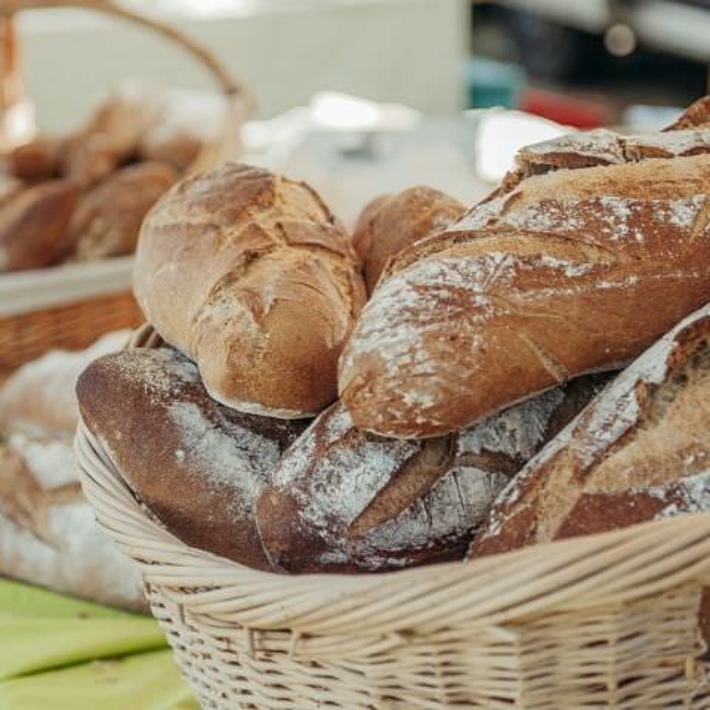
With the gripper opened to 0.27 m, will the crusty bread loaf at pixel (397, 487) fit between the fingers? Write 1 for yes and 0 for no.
1
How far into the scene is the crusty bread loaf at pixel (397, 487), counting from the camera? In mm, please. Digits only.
1365
